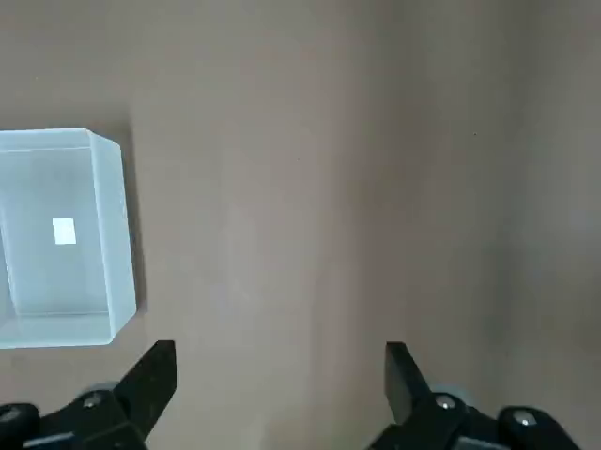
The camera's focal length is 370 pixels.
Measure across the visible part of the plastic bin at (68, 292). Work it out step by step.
Physical size ≈ 32.7 cm
Opposite edges: (68, 128), (68, 345)
Size in pixels = 345 - 128 = 217 px
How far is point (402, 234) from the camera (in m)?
0.629
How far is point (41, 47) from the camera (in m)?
0.589
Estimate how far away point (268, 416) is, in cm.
67.4
